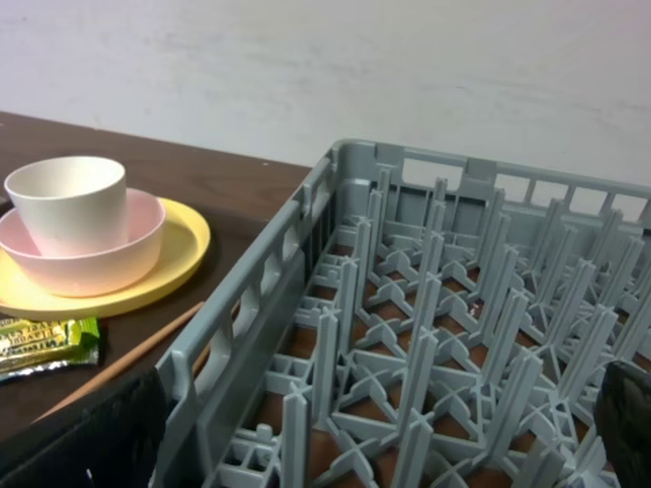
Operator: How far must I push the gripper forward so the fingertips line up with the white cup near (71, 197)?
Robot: 21.0 centimetres
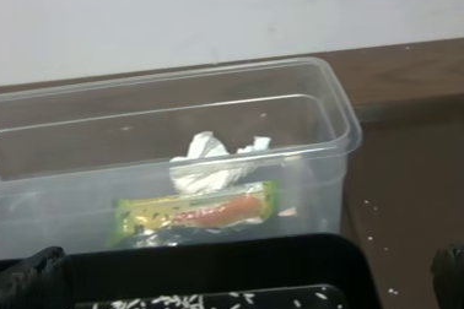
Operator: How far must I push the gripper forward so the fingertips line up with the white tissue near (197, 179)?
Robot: 13.2 centimetres
